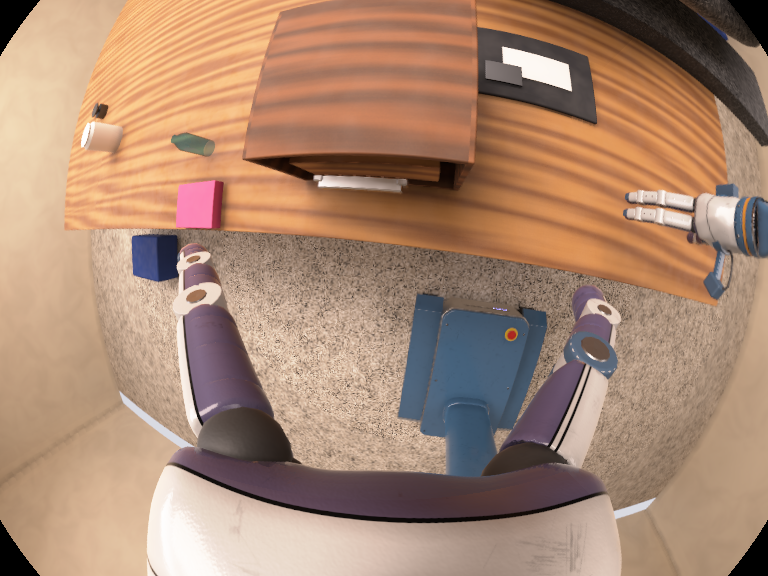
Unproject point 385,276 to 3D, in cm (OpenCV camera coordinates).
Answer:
(0.6, -5.0, 116.8)

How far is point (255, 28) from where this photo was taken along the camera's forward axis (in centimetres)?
34.5

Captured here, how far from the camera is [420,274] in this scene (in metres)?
1.139

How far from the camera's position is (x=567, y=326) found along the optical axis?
1.058 metres

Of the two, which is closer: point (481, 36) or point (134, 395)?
point (481, 36)

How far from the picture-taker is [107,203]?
1.708 feet

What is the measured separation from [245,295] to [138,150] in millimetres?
967

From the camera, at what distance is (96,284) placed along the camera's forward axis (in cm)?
175.2

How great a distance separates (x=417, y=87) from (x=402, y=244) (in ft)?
0.745

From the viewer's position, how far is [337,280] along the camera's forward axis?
1.211 metres

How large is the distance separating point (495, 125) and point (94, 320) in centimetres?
380.9

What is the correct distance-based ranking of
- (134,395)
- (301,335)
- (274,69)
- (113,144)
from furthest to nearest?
(134,395) → (301,335) → (113,144) → (274,69)

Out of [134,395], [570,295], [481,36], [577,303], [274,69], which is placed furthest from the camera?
[134,395]

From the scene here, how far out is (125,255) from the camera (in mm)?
1523

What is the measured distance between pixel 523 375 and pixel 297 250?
1130mm

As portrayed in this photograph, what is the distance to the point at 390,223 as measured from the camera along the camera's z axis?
38.9 centimetres

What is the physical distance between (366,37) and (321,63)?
5.5 cm

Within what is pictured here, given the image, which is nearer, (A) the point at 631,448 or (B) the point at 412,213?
(B) the point at 412,213

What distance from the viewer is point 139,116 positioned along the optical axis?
0.438 m

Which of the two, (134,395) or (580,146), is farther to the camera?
(134,395)

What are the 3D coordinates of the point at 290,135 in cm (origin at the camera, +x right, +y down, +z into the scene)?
(-9.4, -15.3, 23.0)

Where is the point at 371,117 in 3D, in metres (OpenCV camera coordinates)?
(-0.011, -0.157, 0.214)

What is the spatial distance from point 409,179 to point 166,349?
87.20 inches
